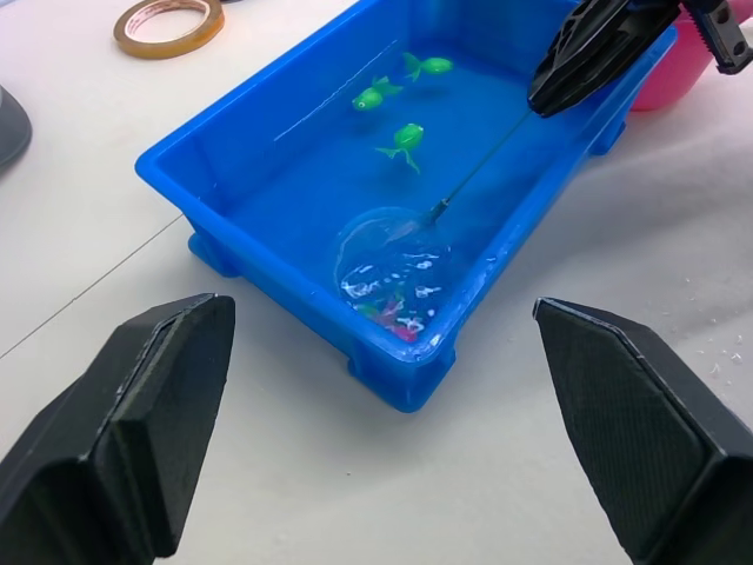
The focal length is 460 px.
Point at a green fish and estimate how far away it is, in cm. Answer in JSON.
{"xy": [435, 65], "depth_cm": 34.3}
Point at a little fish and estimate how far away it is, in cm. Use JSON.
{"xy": [370, 99], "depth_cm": 32.6}
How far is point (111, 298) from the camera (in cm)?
27.3
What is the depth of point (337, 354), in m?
0.240
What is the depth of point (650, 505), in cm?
6.2
